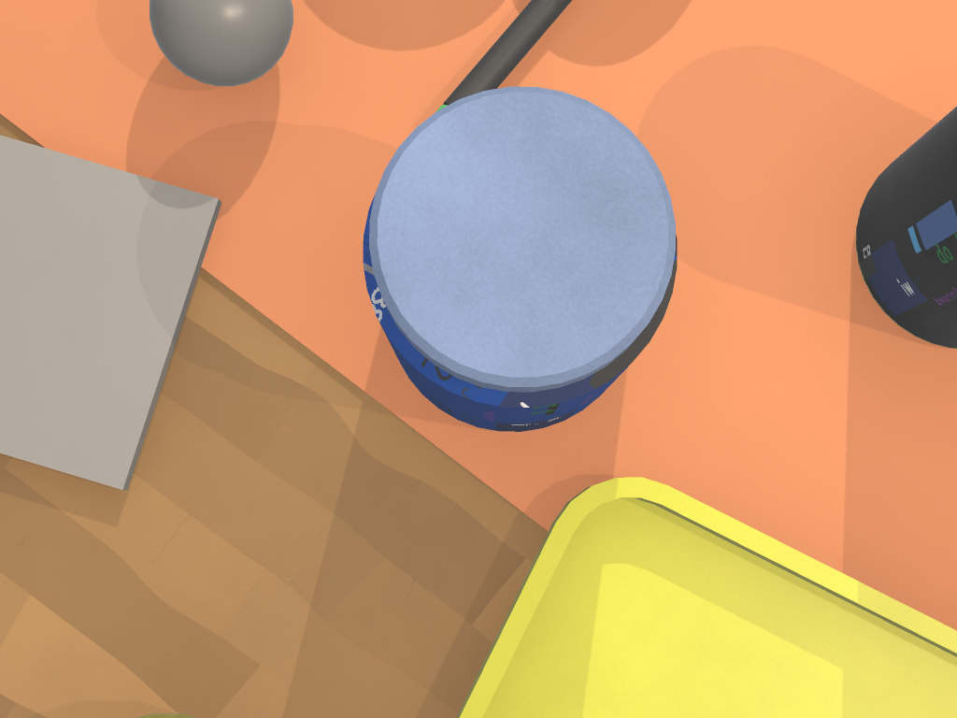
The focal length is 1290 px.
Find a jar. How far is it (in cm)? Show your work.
Location: (520, 255)
Opposite edges: (383, 330), (662, 177)
Apparent size = √((662 - 383)² + (330 - 177)²) = 318 px
Actual size ≈ 7.5 cm
Depth = focal length × actual size / apparent size = 1290 × 7.5 / 318 = 30.4 cm
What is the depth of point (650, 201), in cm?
29.4
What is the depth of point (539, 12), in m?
0.40
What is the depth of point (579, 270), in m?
0.29
